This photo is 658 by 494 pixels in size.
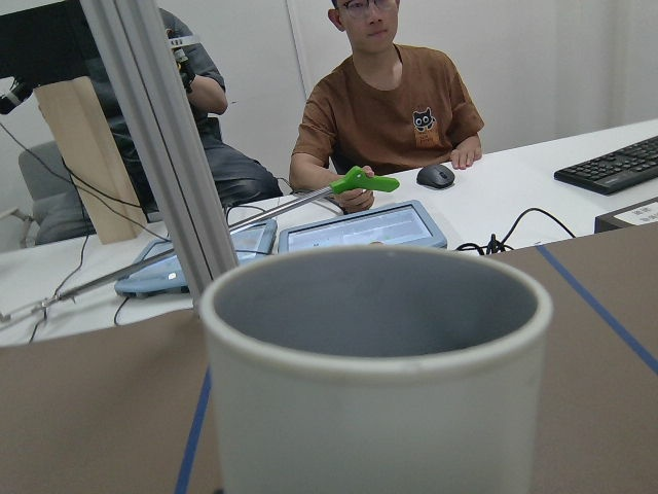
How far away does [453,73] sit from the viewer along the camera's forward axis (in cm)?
139.9

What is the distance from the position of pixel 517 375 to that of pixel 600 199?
962 mm

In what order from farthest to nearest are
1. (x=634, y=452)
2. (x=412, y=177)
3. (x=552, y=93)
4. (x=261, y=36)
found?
(x=552, y=93) → (x=261, y=36) → (x=412, y=177) → (x=634, y=452)

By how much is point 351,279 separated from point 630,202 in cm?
92.2

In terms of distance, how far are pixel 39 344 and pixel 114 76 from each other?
1.218ft

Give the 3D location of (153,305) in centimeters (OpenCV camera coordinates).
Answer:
(-32.3, 10.9, 86.9)

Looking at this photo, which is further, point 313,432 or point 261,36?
point 261,36

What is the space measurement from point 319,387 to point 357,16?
4.294ft

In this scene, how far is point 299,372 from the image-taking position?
0.248 ft

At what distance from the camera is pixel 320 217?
3.488 ft

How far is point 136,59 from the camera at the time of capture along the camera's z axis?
45.7 cm

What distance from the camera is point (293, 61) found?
7.493 feet

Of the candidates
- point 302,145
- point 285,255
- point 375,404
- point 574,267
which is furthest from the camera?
point 302,145

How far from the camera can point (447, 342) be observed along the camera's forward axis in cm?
13.0

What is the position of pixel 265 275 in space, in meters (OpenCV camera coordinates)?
(-0.018, 0.008, 0.130)

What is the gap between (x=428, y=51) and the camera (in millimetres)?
1397

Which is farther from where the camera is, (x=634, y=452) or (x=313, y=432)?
(x=634, y=452)

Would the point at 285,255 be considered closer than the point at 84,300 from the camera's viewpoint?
Yes

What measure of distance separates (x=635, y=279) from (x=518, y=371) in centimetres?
51.0

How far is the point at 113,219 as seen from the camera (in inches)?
46.48

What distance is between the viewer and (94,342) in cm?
59.7

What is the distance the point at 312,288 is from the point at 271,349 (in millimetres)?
56

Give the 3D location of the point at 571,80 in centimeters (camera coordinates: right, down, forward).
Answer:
(117.9, -80.6, 232.3)
